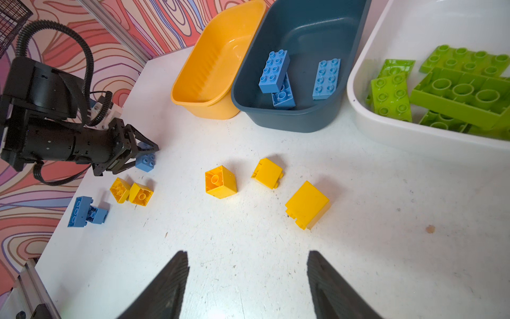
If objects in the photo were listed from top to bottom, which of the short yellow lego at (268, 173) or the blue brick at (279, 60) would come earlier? the blue brick
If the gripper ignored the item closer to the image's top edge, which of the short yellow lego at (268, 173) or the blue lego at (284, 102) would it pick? the short yellow lego
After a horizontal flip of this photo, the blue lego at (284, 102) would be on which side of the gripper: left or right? left
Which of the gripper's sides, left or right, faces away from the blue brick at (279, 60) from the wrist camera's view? left
